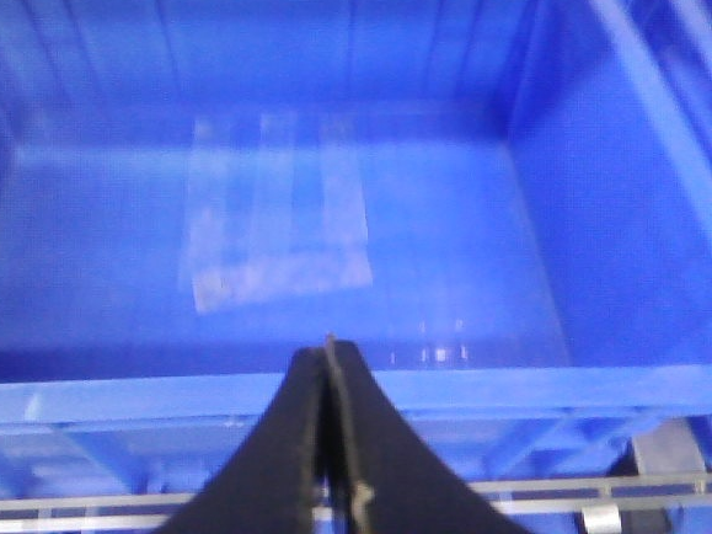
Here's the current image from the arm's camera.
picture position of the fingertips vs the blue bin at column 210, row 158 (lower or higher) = lower
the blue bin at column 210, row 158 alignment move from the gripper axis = left by 81 millimeters / down by 42 millimeters
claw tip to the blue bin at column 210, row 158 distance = 361 millimeters
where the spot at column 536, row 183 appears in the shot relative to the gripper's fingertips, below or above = above
